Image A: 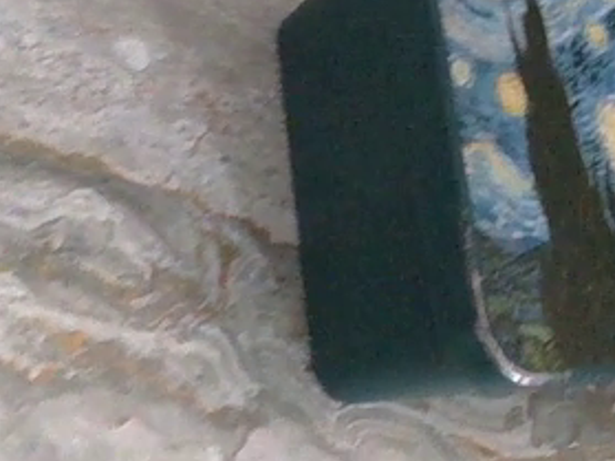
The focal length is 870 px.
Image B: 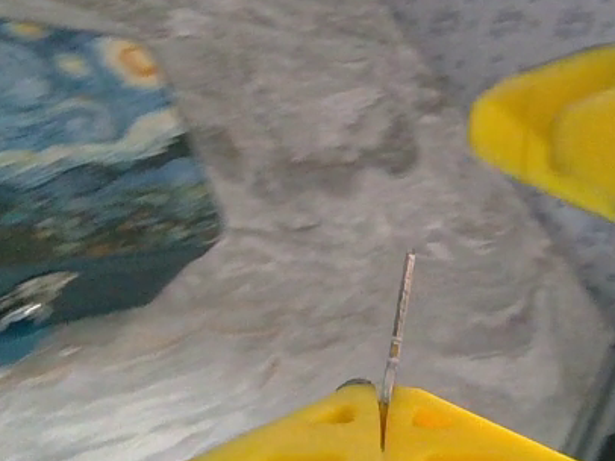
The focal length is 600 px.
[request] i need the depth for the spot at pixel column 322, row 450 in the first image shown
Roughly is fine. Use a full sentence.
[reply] From where the picture was taken, the spot at pixel column 322, row 450 in the first image shown is about 24cm away.
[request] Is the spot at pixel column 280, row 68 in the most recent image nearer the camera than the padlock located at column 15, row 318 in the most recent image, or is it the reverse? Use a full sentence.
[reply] When the spot at pixel column 280, row 68 in the most recent image and the padlock located at column 15, row 318 in the most recent image are compared by distance to the camera, the closer is the padlock located at column 15, row 318 in the most recent image.
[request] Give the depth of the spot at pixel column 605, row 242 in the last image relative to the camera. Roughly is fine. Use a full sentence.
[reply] The distance between the lens and the spot at pixel column 605, row 242 in the last image is 72cm.
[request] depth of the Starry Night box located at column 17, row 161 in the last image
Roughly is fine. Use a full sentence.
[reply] Looking through the camera, the Starry Night box located at column 17, row 161 in the last image is about 25cm away.
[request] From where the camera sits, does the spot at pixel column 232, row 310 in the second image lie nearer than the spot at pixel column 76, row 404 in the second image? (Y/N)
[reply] N
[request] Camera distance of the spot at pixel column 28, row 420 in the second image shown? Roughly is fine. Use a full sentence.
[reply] The spot at pixel column 28, row 420 in the second image shown appears at a camera distance of 28cm.
